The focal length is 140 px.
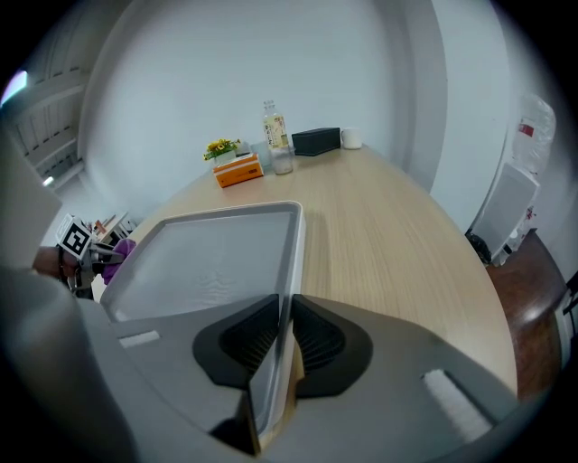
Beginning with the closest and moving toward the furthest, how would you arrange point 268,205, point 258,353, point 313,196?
point 258,353
point 268,205
point 313,196

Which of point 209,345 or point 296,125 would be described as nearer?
point 209,345

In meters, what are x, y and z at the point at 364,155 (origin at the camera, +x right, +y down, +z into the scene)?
(0.282, -0.275, 0.437)

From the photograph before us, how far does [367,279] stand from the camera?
12.8 centimetres

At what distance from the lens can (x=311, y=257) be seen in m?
0.166

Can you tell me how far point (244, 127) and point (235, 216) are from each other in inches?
29.82

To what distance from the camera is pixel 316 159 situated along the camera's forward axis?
1.558 feet

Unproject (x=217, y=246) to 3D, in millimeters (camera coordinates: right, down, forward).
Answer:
(-102, 24, 180)

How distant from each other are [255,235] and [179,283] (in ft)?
0.417

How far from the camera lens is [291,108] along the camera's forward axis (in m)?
0.573

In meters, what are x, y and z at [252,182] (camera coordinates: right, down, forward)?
(-0.117, -0.151, 0.416)

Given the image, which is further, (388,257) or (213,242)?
(213,242)

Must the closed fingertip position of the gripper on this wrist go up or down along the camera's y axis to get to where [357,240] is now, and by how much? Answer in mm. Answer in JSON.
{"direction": "up", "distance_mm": 38}

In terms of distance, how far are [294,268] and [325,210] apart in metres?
0.139

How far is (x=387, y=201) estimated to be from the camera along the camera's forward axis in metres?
0.217

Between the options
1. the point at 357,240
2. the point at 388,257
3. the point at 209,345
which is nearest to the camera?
the point at 209,345

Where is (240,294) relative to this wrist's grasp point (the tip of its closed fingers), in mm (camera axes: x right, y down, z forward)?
(-45, 17, 28)

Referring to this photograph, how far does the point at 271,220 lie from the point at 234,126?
0.830 meters

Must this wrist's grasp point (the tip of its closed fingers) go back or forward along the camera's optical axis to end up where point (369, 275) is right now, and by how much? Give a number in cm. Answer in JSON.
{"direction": "forward", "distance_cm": 2.4}

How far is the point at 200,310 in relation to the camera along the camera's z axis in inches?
5.08

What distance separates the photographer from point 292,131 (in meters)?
0.657

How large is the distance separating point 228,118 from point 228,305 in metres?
0.954

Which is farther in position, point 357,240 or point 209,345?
point 357,240

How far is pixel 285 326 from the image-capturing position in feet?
0.319

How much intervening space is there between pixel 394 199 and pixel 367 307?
0.692ft

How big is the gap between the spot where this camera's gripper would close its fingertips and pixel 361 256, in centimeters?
10.6

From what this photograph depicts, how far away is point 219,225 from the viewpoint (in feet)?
0.699
